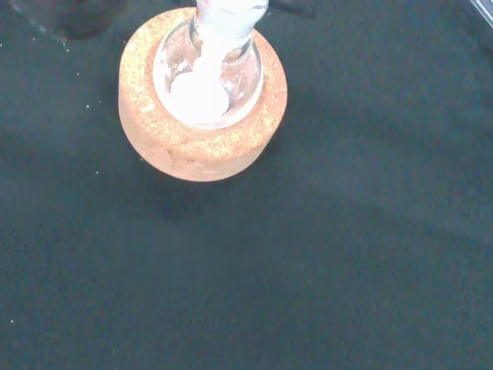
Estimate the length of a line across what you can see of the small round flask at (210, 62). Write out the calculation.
Physical span: about 4.8 cm
Edges: (155, 59), (262, 66)
Span in pixels = sqrt((262 - 155)^2 + (66 - 59)^2) = 107 px
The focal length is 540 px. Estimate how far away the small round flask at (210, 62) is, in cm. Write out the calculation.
Depth = focal length * physical span / span in pixels = 540 * 4.8 / 107 = 24.2 cm
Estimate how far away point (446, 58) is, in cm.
32.7
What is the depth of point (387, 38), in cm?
32.2
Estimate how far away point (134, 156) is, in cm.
26.3
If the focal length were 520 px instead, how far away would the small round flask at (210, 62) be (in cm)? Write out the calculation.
Depth = focal length * physical span / span in pixels = 520 * 4.8 / 107 = 23.3 cm
